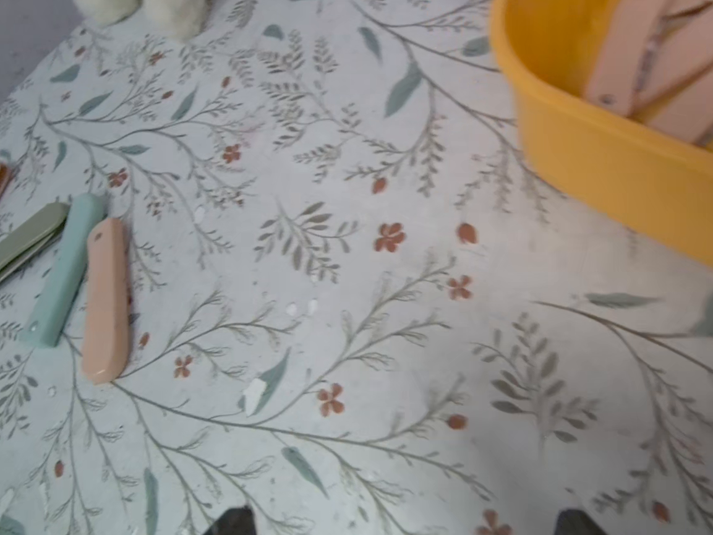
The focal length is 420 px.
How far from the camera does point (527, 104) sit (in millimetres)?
148

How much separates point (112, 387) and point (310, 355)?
0.392 feet

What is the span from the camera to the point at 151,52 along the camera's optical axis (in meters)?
0.368

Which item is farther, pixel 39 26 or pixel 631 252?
pixel 39 26

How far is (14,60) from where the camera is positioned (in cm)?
44.5

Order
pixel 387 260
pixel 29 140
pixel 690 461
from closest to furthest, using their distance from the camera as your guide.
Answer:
pixel 690 461 → pixel 387 260 → pixel 29 140

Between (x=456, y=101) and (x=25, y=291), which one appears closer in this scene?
(x=456, y=101)

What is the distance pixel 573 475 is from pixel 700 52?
182 millimetres

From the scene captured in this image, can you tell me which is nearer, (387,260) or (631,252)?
(631,252)

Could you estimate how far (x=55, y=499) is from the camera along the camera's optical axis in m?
0.224

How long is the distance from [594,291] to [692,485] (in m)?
0.074

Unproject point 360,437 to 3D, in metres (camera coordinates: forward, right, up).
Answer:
(0.178, 0.002, -0.070)

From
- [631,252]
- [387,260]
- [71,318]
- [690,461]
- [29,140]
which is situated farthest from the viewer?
[29,140]

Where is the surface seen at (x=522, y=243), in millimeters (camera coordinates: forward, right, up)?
(187, 78, 10)

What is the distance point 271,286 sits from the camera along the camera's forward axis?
229 millimetres

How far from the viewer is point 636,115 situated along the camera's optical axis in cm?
18.2

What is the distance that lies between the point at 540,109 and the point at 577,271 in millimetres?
69

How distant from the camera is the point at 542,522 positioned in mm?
140

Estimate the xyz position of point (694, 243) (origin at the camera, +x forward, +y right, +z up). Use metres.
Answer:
(0.144, 0.128, 0.008)

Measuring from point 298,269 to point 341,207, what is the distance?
39 mm

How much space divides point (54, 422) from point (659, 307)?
31.1 centimetres

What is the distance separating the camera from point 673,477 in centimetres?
13.0

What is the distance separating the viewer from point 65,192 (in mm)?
333
